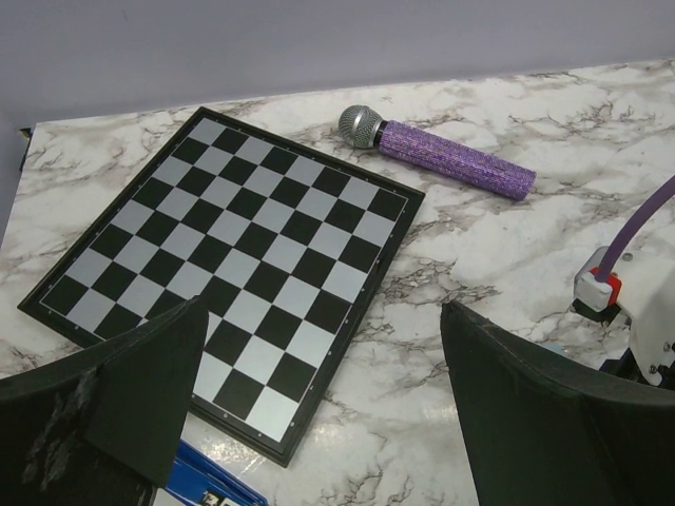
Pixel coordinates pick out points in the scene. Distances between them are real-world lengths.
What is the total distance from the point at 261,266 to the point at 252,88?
0.927 feet

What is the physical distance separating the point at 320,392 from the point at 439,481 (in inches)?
5.07

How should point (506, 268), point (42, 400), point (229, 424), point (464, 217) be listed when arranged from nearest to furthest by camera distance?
point (42, 400)
point (229, 424)
point (506, 268)
point (464, 217)

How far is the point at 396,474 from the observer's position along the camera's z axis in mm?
361

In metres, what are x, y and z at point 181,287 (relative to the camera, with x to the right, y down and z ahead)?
(-0.163, 0.030, 0.423)

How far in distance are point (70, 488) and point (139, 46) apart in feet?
1.816

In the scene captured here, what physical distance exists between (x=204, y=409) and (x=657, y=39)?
0.760 meters

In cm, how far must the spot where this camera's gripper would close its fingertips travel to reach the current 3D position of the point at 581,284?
19.1

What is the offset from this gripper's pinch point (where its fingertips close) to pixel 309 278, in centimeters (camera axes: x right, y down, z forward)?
(-2.5, 0.3, 27.7)

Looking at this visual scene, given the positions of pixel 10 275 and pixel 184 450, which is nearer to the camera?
pixel 184 450

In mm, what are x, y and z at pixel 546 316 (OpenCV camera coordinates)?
(214, 61, 426)

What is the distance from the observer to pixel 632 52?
1.958 ft

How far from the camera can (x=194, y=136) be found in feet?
1.713

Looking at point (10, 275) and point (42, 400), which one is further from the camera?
point (10, 275)

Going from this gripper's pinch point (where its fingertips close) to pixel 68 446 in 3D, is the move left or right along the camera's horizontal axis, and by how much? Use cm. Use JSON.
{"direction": "left", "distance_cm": 4.4}

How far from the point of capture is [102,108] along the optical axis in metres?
0.566

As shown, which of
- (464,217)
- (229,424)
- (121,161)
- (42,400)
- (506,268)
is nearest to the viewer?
(42,400)

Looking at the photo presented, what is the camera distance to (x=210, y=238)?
449 mm

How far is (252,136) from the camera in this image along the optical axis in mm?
520

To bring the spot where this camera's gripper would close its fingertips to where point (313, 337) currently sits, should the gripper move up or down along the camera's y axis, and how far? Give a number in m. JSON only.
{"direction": "down", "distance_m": 0.058}

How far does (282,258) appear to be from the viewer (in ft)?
1.434

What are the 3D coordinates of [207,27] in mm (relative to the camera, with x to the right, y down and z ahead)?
(-159, -275, 489)

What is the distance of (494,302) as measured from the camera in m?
0.434

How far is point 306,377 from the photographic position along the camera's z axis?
0.380 metres

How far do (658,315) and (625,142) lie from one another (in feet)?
1.288

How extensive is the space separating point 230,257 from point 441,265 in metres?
0.229

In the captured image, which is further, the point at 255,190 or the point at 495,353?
the point at 255,190
